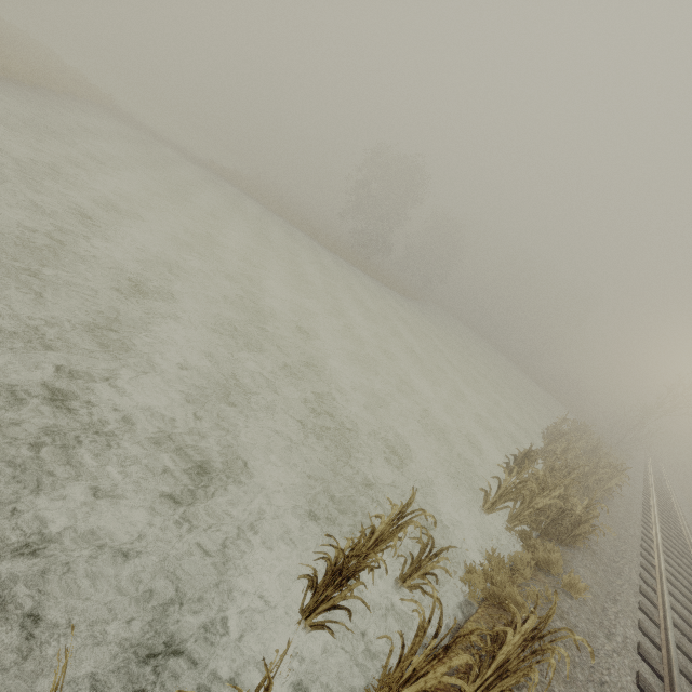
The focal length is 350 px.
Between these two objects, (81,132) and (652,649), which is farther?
(81,132)

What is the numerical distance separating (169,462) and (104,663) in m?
2.28

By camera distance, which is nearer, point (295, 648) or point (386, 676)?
point (386, 676)

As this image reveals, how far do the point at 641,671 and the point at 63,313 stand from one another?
11618mm

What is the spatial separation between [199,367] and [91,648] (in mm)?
4761

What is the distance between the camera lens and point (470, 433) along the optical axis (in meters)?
13.8

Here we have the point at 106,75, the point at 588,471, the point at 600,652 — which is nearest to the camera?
the point at 600,652

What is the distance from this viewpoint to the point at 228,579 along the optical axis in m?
4.14

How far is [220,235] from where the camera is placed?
16.2m

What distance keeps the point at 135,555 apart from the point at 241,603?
1.31m

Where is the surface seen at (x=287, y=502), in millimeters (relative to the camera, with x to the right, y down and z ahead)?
(-956, 2535, 5613)

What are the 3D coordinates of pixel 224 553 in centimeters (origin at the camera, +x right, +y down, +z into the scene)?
(-153, 261, 436)

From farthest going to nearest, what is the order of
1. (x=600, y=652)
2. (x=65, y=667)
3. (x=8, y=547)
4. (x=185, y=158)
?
1. (x=185, y=158)
2. (x=600, y=652)
3. (x=8, y=547)
4. (x=65, y=667)

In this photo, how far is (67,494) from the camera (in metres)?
3.88

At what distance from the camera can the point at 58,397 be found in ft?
15.7

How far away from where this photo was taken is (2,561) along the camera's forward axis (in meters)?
3.14

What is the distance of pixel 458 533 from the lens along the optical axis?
7.70m

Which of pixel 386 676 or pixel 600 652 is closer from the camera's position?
pixel 386 676

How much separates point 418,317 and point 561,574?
85.8ft

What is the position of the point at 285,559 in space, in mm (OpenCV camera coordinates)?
(-829, 2949, 4777)
